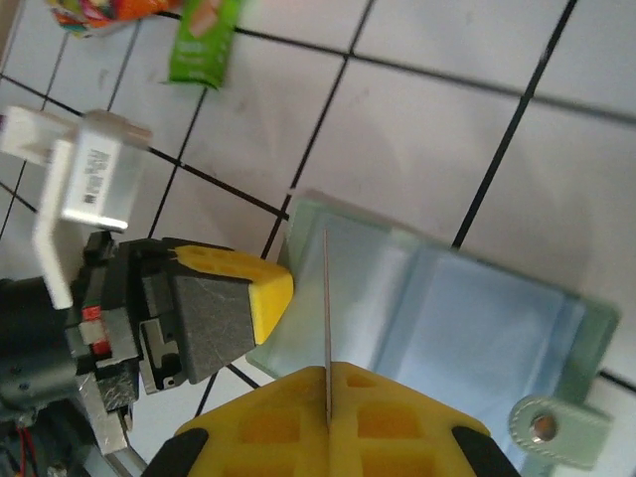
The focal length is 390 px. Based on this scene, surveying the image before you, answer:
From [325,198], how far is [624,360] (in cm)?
15.5

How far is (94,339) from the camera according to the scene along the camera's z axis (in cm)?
14.2

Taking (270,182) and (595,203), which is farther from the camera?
(270,182)

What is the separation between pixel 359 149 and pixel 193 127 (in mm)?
130

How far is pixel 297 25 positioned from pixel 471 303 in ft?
0.636

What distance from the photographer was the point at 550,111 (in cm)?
17.5

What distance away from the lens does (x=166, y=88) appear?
294 mm

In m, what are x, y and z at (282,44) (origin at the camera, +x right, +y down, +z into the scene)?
(-0.022, -0.126, 0.247)

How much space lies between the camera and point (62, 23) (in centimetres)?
31.8

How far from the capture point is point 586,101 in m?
0.169

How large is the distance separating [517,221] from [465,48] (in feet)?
0.297

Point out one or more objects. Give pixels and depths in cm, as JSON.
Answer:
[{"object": "white label", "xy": [96, 181], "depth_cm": 14.4}]

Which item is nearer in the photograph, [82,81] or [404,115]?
[404,115]

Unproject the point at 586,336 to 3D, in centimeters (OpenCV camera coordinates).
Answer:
(11.0, 3.8, 15.9)

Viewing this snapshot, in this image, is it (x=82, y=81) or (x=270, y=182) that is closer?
(x=270, y=182)

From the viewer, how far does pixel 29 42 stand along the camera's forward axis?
0.396 meters

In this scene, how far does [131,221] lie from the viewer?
300 millimetres

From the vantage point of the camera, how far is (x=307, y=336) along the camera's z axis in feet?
0.719
